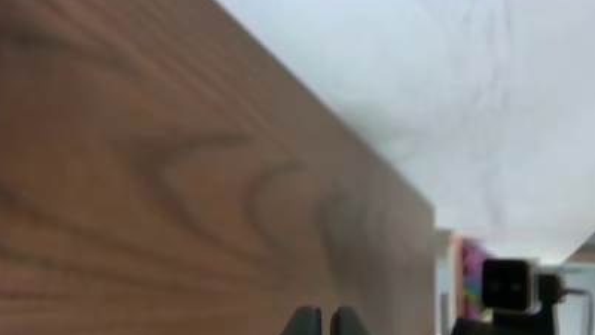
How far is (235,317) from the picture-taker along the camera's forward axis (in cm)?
29.2

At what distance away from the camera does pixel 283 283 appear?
1.150ft

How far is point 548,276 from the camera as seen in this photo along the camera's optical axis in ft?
1.247

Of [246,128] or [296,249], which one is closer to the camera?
[246,128]

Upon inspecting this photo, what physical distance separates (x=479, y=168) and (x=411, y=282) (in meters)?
0.211

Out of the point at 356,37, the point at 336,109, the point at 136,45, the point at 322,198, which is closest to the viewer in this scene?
the point at 136,45

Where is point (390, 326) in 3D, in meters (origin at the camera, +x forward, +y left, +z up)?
(0.632, -0.123, -0.209)

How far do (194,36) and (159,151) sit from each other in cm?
7.0

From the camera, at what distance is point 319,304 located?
412mm

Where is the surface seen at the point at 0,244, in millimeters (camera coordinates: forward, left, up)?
(163, 97, -25)

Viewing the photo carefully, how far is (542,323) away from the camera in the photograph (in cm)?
36.6

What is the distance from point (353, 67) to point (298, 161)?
3.54 inches

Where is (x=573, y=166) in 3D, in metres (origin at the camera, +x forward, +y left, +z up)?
(0.675, -0.399, 0.002)

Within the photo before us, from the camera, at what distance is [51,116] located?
0.182m

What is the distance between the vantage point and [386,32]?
0.341m

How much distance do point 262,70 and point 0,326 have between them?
0.223m

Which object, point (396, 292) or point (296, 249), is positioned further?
point (396, 292)

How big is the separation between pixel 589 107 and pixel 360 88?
241 millimetres

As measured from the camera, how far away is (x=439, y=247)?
1.077 meters

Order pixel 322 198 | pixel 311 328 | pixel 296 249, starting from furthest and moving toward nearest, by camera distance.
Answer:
pixel 322 198 → pixel 296 249 → pixel 311 328

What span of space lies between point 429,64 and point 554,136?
263mm

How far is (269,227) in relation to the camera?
337 millimetres

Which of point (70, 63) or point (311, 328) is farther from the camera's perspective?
point (70, 63)
